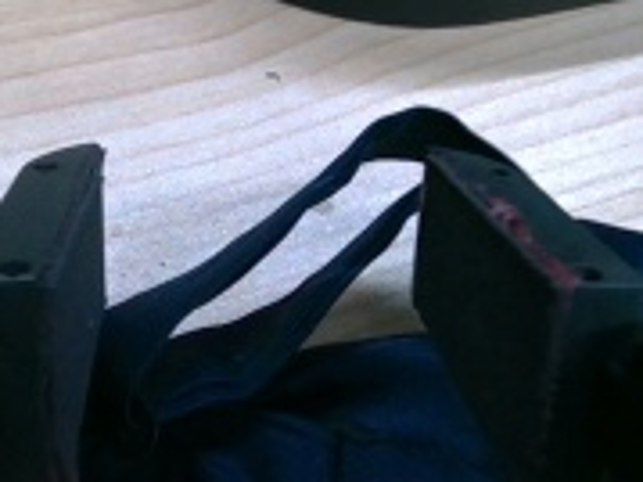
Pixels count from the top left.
- Distance from the point at (x=522, y=1) to the point at (x=170, y=415), in cm?
- Straight line: 12 cm.
- Length of the straight line joining the point at (x=350, y=228) and the point at (x=249, y=98), in cm?
- Looks like 3 cm.
- How far would I have to move to get from the point at (x=235, y=278) to the point at (x=515, y=34) in a straight line, in cm?
- About 9 cm, straight-line.
- Which has the larger distance to the camera, the point at (x=522, y=1) or the point at (x=170, y=415)?
- The more distant is the point at (x=522, y=1).
- Does the point at (x=249, y=98) appear deeper in the image than the point at (x=432, y=347)? Reply YES or NO.
- YES
